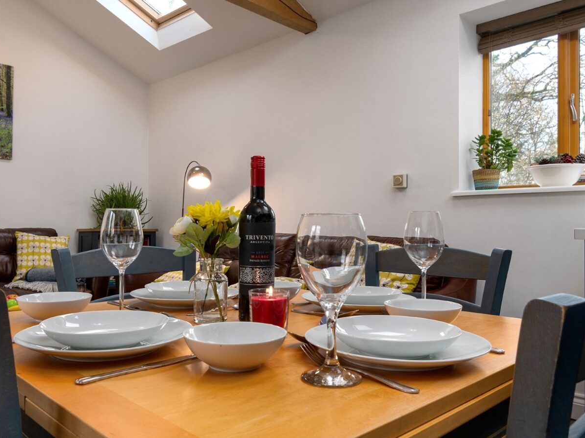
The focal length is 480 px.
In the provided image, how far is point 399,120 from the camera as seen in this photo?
3.26 metres

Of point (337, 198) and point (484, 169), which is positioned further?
point (337, 198)

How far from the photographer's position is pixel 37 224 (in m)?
4.38

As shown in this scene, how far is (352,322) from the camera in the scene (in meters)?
0.78

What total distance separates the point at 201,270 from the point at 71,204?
420 centimetres

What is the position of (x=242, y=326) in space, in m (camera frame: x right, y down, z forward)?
(-0.07, 0.15, 0.69)

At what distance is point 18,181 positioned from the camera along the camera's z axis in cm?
427

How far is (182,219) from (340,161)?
2808 mm

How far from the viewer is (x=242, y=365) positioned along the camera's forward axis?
0.62m

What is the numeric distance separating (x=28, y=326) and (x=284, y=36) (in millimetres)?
3549

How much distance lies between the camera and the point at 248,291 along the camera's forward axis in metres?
0.86

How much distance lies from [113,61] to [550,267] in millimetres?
4476

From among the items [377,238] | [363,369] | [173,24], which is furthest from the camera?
[173,24]

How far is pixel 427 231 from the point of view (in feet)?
3.54

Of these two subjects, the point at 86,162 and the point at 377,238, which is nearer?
the point at 377,238

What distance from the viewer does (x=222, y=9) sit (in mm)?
3861

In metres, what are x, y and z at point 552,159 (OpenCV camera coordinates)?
(1.38, -0.32, 2.66)

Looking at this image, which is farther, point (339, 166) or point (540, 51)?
point (339, 166)

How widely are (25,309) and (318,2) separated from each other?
3.25 meters

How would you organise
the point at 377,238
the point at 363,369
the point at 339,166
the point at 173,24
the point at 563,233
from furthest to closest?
1. the point at 173,24
2. the point at 339,166
3. the point at 377,238
4. the point at 563,233
5. the point at 363,369

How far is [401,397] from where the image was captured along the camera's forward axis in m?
0.56

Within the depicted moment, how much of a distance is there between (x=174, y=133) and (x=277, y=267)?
7.41 ft

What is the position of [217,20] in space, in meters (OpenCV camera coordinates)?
(-0.62, -1.65, 3.99)
